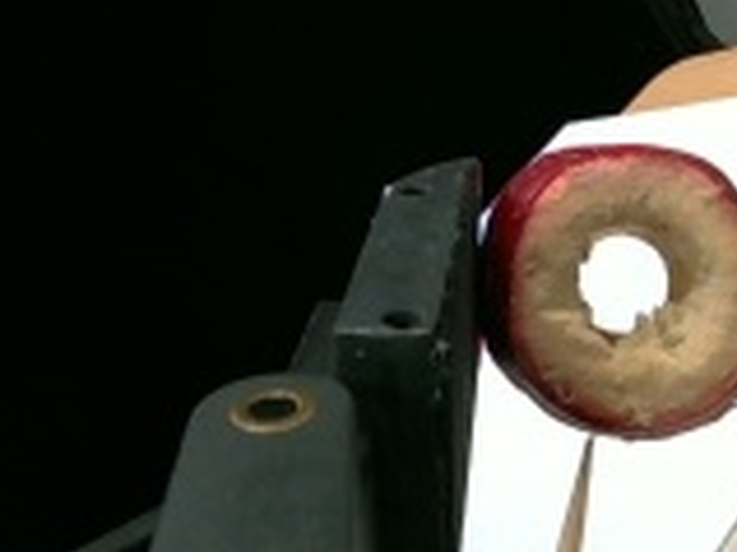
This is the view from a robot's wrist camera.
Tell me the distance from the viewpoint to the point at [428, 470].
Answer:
The camera is 7.0 cm from the point at [428, 470].
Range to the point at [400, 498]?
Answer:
7.1 cm from the camera.
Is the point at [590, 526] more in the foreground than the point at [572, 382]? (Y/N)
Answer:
N.
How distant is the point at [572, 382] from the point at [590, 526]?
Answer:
26.0 cm or so.
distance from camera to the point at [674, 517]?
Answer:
Somewhere near 30.1 cm.
